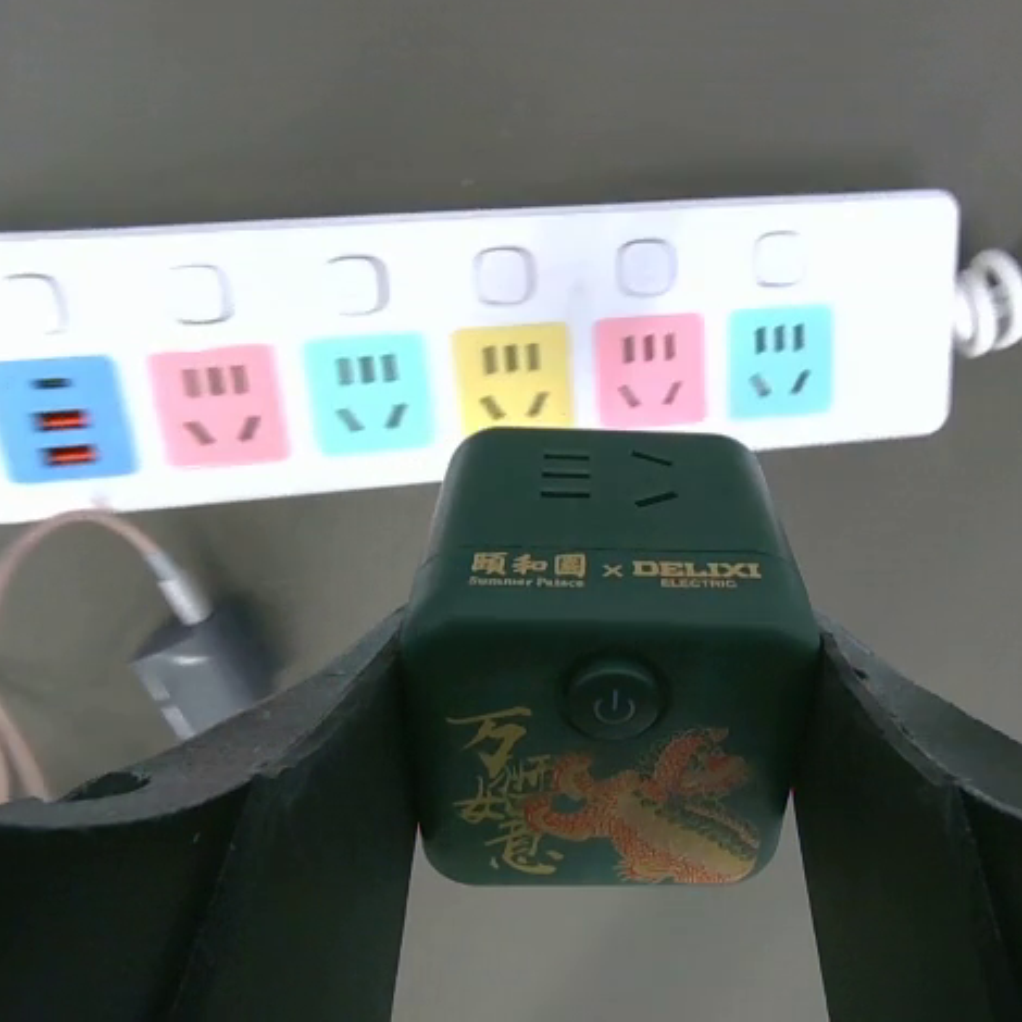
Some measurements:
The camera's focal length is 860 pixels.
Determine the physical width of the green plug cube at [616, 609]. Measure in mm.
about 55 millimeters
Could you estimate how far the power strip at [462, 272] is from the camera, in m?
about 0.242 meters
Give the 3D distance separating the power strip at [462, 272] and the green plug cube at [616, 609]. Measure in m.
about 0.162 meters
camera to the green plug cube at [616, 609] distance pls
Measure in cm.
about 11.0 centimeters
